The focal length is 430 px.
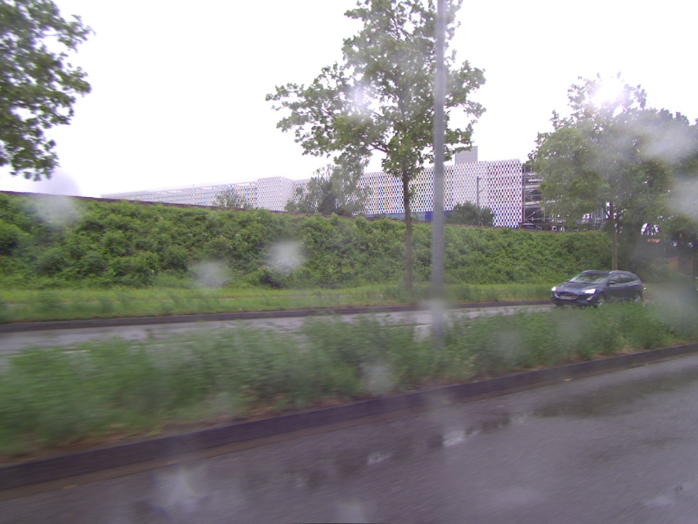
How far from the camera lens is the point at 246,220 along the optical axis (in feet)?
103

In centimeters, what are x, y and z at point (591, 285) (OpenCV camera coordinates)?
(936, 86, 1672)

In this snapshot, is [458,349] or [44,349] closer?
[458,349]

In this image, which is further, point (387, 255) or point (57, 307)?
point (387, 255)

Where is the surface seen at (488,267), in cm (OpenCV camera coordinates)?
(1180, 44, 3648)

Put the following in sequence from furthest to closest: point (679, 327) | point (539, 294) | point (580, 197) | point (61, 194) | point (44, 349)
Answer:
1. point (61, 194)
2. point (580, 197)
3. point (539, 294)
4. point (44, 349)
5. point (679, 327)

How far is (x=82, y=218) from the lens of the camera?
82.3 feet

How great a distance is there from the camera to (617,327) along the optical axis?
7674 millimetres

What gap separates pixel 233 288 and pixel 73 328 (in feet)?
35.3

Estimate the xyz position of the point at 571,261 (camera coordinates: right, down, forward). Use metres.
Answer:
(23.25, -0.08, 45.30)

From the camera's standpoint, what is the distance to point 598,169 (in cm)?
2711

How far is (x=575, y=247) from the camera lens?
50.1 metres

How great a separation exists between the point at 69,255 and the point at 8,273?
2720 millimetres

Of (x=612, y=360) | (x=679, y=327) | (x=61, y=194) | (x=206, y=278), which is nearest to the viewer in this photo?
(x=612, y=360)

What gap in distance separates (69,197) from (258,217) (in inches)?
486

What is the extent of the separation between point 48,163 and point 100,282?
964cm

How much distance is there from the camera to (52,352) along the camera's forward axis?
10.1 m

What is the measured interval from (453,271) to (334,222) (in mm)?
10476

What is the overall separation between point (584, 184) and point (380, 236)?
1662cm

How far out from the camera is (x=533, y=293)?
62.5ft

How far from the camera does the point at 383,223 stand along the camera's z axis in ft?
126

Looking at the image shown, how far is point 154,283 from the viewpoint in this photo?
74.0ft

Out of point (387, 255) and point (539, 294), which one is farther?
point (387, 255)
